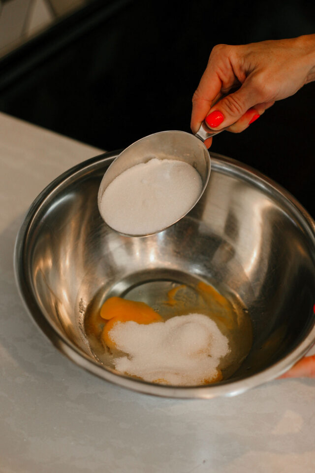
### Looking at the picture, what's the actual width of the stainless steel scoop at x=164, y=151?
Approximately 0.070 m.

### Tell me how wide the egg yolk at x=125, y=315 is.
The egg yolk at x=125, y=315: about 0.040 m.

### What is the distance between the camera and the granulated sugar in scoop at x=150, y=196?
Around 0.578 m.

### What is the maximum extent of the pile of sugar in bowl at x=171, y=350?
Around 0.083 m long.

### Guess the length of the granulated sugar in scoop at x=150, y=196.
It's 0.083 m long.

